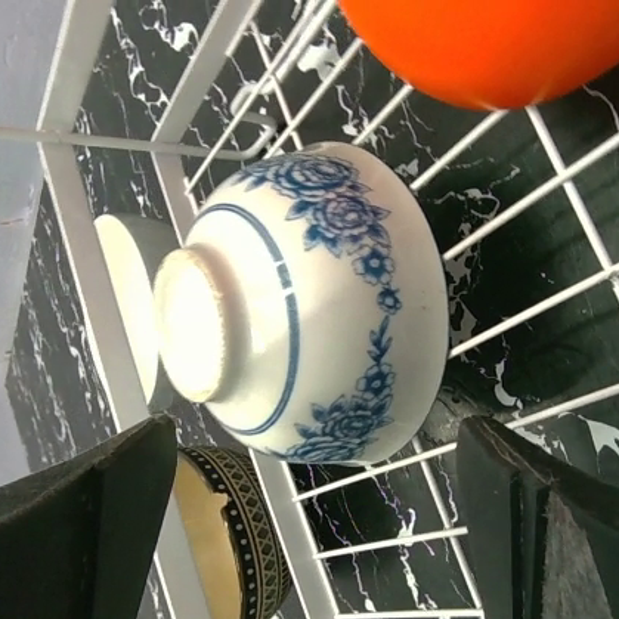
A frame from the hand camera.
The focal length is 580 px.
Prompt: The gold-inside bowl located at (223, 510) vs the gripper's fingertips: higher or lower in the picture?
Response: In the picture, the gold-inside bowl located at (223, 510) appears lower than the gripper's fingertips.

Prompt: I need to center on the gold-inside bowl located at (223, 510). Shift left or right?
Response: I'd say left.

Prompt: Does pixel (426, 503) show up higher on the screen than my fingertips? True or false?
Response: False.

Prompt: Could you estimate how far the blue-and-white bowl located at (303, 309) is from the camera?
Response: Somewhere near 162 mm.

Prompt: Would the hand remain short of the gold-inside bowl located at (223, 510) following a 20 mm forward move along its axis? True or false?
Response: True

